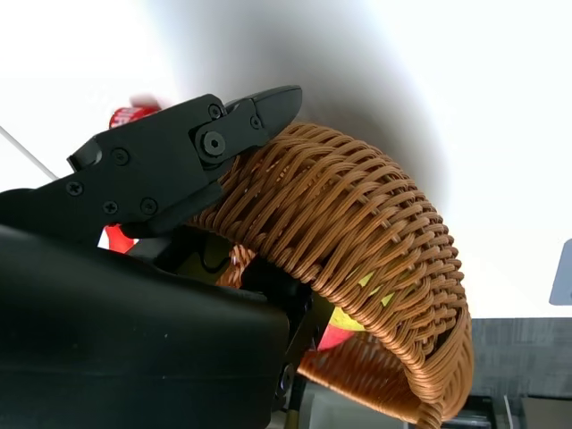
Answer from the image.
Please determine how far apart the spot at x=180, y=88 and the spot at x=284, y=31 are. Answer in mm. 75
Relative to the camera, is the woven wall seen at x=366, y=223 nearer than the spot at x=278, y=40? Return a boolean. True
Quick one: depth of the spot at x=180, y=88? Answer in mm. 212
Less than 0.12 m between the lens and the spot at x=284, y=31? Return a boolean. False
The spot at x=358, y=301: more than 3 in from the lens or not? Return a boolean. True
